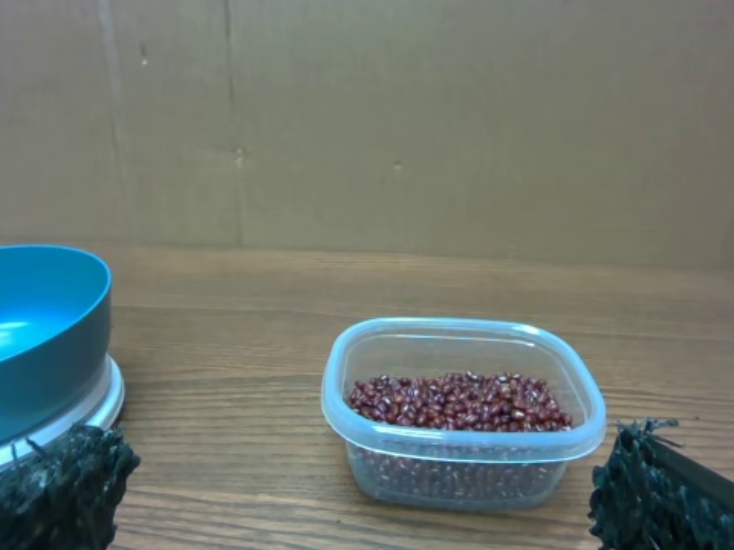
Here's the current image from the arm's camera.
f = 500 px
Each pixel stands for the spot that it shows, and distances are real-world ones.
Find the distance between the point at 28,353 and the point at 55,87.
=> 44.7cm
The point at 324,103 is how far from the point at 378,404?
=> 37.9cm
quick check: the point at 324,103 or the point at 378,404 closer to cam?
=> the point at 378,404
